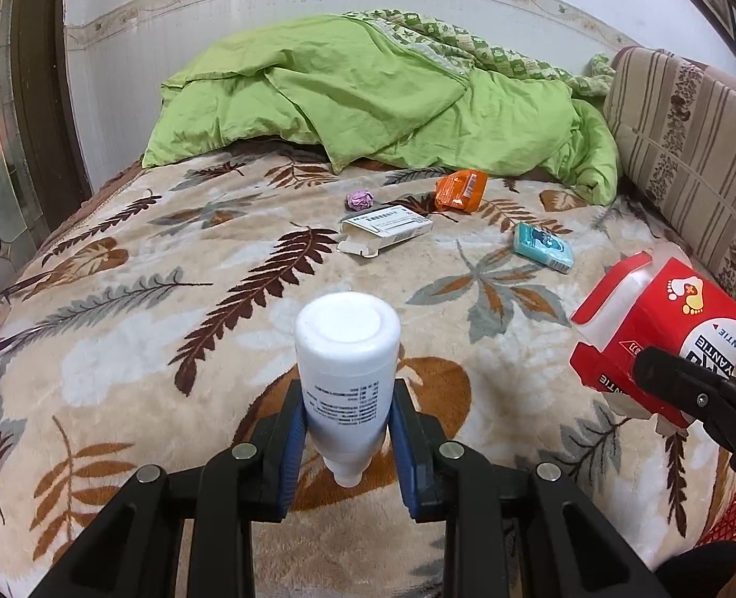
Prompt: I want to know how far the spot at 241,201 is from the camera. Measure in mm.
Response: 416 millimetres.

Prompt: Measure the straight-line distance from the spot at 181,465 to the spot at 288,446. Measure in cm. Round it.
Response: 11 centimetres.

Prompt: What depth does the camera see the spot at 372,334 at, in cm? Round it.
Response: 8 centimetres.

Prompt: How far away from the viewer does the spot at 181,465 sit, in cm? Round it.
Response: 14 centimetres.

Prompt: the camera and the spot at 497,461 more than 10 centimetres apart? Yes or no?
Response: Yes.

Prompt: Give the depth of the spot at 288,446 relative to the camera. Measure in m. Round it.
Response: 0.08 metres.

